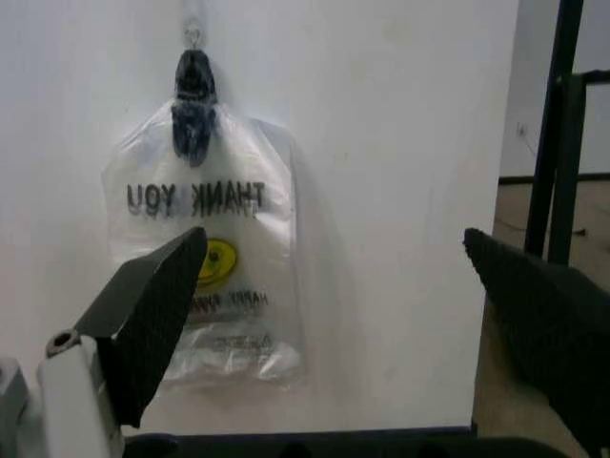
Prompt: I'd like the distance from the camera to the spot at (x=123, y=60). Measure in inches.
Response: roughly 19.6 in

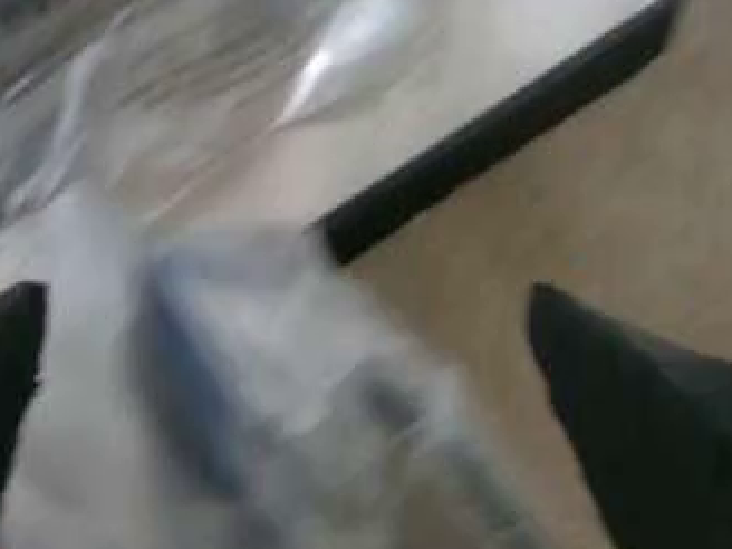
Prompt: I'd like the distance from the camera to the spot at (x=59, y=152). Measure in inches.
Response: roughly 12.4 in

